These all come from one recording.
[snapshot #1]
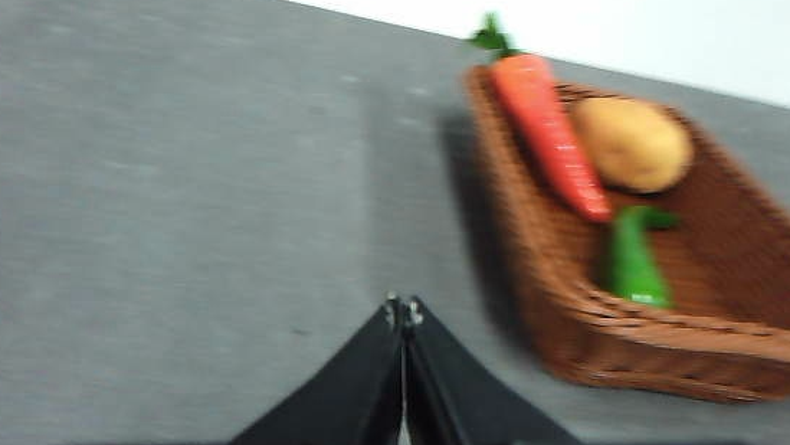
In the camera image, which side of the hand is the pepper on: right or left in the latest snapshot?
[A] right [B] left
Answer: [A] right
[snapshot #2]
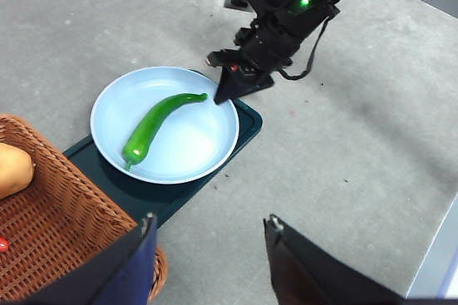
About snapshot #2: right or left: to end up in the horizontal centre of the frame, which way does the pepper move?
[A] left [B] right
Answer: [B] right
